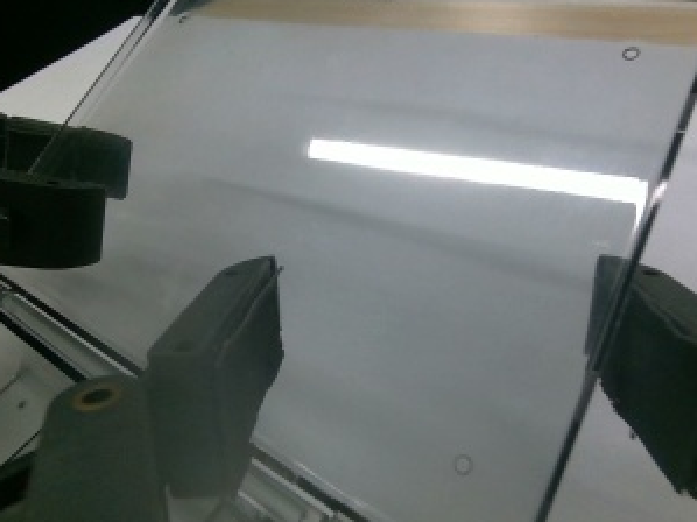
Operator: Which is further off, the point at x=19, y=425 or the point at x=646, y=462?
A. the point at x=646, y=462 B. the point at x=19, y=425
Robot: B.
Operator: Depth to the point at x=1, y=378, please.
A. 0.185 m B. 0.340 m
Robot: A.
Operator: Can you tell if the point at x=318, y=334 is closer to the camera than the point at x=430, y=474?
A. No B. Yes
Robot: A.
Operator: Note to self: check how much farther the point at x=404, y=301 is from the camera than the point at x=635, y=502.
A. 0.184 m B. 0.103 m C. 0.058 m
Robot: C.
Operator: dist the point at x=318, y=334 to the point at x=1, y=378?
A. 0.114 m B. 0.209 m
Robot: A.
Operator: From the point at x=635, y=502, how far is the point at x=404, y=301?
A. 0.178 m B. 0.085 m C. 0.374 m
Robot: B.
